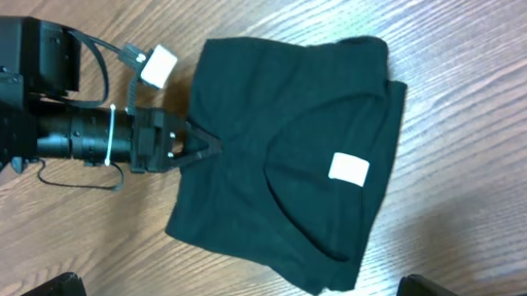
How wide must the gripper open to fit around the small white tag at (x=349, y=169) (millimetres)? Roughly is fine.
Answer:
36
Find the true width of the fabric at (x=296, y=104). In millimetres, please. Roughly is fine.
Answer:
182
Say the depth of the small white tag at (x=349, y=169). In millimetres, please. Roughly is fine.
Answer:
347
